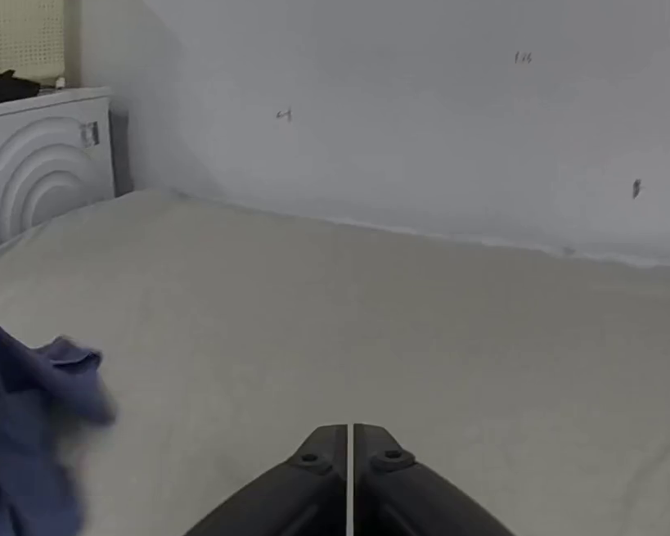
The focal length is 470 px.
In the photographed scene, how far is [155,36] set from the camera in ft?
4.39

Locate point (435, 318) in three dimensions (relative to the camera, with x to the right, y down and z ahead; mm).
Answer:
(167, 86, 759)

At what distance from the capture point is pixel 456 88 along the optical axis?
1091 mm

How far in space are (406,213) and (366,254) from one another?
1.017 feet

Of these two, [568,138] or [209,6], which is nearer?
[568,138]

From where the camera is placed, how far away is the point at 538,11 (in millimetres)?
944

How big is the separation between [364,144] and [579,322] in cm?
74.5

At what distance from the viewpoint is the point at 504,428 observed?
52.1 centimetres

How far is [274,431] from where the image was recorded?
0.52m

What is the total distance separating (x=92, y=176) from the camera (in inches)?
53.20

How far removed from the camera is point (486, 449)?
0.49 meters

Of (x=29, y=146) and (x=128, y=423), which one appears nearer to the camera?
(x=128, y=423)

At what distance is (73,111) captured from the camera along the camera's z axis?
1.20 meters

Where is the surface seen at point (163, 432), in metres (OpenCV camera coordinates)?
(-0.201, 0.195, 0.503)

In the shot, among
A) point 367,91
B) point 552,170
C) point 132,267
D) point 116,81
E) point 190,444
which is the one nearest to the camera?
point 190,444

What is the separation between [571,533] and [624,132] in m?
0.98

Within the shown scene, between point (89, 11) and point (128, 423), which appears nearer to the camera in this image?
point (128, 423)

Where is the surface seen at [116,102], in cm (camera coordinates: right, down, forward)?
(-79.7, -58.4, 149.1)

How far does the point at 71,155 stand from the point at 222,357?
3.266 ft

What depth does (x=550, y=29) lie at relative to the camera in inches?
37.45

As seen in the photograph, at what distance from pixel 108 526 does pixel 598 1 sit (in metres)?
1.34

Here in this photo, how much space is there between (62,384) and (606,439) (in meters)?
0.65

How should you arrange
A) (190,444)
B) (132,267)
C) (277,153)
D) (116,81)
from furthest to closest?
1. (116,81)
2. (277,153)
3. (132,267)
4. (190,444)
